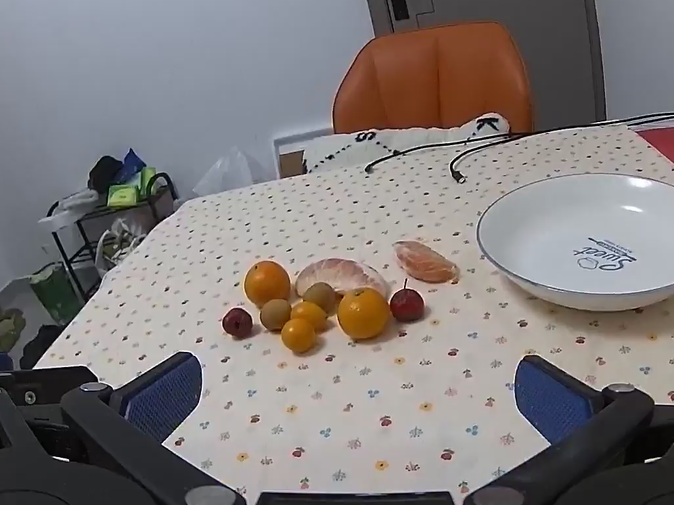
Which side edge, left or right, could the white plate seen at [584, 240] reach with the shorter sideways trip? right
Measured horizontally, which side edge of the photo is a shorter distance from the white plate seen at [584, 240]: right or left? right
